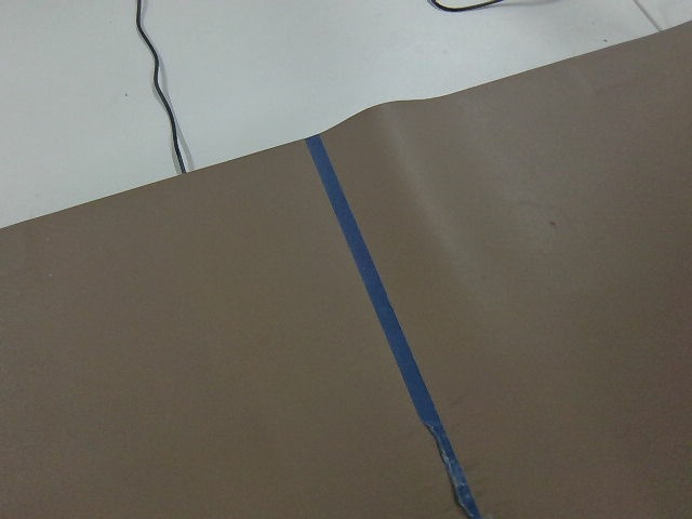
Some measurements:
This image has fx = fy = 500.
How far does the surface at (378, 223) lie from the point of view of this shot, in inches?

12.6 in

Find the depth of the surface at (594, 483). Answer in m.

0.258 m

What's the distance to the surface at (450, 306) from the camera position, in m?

0.297 m

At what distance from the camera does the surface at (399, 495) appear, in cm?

25.7 cm

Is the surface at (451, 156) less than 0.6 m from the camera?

yep

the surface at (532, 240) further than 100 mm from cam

yep

